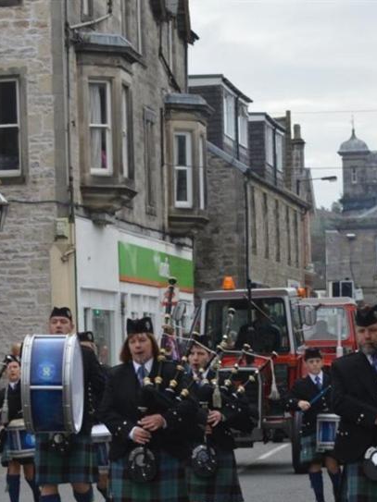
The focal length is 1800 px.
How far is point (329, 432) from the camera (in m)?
17.578
